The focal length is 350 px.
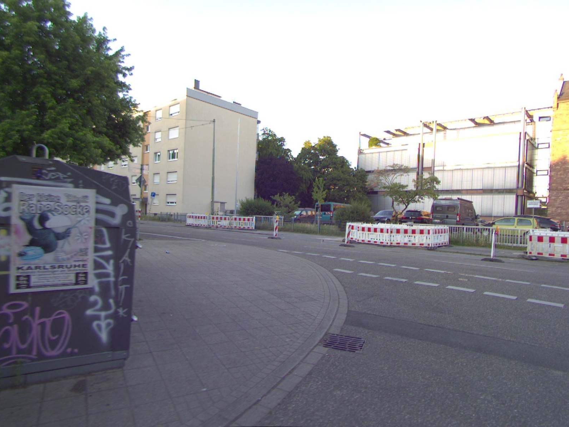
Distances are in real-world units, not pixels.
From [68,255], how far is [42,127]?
15989 millimetres

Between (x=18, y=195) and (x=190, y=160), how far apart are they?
139 feet

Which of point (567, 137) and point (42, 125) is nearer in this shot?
point (42, 125)

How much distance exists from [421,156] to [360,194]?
39.9ft

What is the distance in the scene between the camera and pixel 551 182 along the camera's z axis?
48.8 m

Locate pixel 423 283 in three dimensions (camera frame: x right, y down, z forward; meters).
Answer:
(2.90, 1.40, 7.47)

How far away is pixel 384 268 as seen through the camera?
9.12m

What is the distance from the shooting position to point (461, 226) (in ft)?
72.0

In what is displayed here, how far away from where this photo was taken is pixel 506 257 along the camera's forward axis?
15181 millimetres

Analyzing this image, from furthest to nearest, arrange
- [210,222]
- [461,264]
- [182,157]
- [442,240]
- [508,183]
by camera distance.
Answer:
[508,183] > [182,157] > [210,222] > [442,240] > [461,264]

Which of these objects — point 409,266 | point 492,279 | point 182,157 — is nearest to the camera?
point 492,279

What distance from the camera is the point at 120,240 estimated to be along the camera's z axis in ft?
10.1

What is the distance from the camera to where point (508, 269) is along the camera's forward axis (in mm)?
10192

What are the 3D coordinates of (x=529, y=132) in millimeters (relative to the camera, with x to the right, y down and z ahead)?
(36806, -11708, 54540)

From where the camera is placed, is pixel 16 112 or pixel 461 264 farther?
pixel 16 112

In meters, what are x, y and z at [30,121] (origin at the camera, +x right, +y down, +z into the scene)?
(-11.18, -3.87, 14.91)

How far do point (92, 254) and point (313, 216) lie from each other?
1099 inches

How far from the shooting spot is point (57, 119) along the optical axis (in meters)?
14.6

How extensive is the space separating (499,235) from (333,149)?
47.0m

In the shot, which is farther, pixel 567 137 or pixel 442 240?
pixel 567 137

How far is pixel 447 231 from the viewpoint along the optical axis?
2241 cm

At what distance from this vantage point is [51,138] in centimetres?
1421

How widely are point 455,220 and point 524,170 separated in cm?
3574
